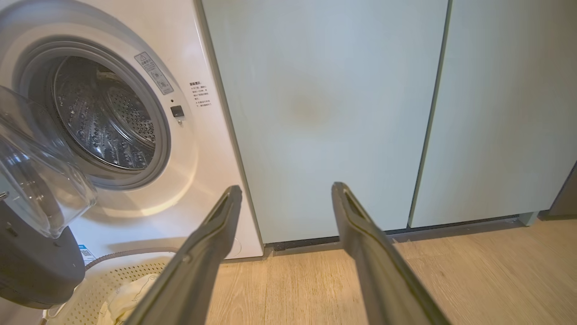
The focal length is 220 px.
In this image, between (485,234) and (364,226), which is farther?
(485,234)

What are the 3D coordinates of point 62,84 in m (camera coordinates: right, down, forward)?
(-0.509, -0.176, 0.478)

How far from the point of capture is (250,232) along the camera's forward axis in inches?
23.78

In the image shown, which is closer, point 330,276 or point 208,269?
point 208,269

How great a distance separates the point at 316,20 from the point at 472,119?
37.9 centimetres

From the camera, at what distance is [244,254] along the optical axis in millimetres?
651

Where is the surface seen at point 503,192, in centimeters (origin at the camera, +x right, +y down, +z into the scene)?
(55.8, 7.9, 55.1)

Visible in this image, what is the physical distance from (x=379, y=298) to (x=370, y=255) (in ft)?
0.04

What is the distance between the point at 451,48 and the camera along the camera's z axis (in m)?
0.39

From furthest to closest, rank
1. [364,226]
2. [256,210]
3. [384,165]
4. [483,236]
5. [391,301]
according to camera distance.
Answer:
[483,236], [256,210], [384,165], [364,226], [391,301]

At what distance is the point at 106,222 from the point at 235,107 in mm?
489

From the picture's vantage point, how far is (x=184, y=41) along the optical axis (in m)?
0.37

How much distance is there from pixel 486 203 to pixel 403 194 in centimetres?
23.8

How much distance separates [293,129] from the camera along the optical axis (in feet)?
1.50

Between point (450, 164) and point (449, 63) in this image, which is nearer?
point (449, 63)

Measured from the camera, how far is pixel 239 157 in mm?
497

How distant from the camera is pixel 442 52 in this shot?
390mm

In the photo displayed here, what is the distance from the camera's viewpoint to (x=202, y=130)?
1.486 ft

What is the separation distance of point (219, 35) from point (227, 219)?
1.242 feet

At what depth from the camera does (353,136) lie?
470 mm

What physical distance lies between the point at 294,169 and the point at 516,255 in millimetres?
660

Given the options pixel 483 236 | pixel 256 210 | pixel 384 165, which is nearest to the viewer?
pixel 384 165

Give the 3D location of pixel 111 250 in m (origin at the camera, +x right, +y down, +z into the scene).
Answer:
(-0.518, 0.261, 0.636)
